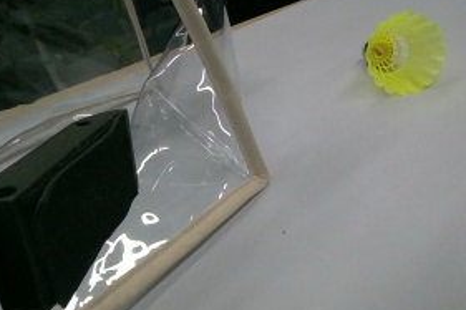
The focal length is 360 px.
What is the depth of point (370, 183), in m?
0.21
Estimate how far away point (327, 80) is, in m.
0.33
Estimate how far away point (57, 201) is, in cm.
6.4
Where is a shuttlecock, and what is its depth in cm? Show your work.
Location: (405, 52)
Endpoints: (367, 65), (443, 40)
Size in pixels = sqrt((443 - 367)^2 + (65 - 40)^2) = 80 px
Real size ≈ 6.2 cm
Depth = focal length * real size / size in pixels = 360 * 6.2 / 80 = 27.9 cm
